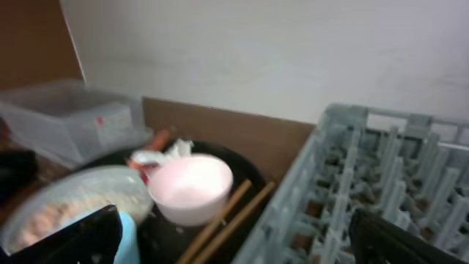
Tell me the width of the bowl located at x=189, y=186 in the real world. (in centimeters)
About 11.4 centimeters, judging by the image.
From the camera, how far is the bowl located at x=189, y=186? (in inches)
15.5 inches from the camera.
